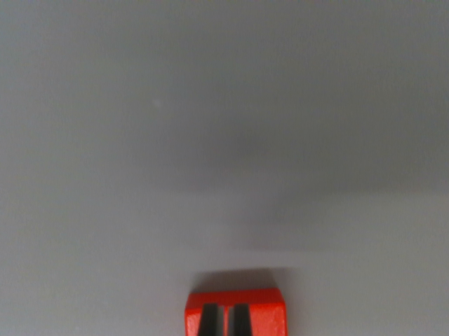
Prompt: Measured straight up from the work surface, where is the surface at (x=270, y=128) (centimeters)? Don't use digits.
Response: Zero centimetres

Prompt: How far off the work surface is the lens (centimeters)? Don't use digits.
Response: Twenty centimetres

